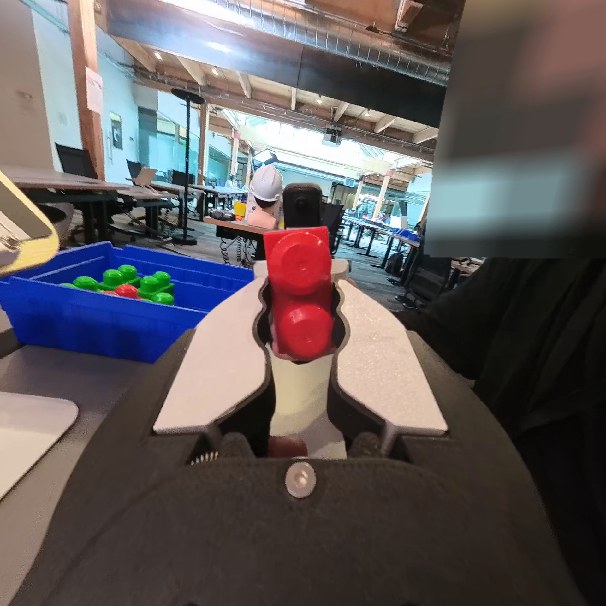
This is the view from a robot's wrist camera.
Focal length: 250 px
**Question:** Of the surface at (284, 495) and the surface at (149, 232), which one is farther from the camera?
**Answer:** the surface at (149, 232)

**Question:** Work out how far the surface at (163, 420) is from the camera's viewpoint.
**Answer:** 6.3 centimeters

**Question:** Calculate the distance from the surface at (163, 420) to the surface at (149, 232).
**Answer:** 458.5 centimeters

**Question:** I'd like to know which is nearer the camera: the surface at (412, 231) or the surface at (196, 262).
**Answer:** the surface at (196, 262)

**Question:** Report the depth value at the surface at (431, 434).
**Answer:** 6.1 centimeters

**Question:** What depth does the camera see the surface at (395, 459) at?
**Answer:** 6.4 centimeters

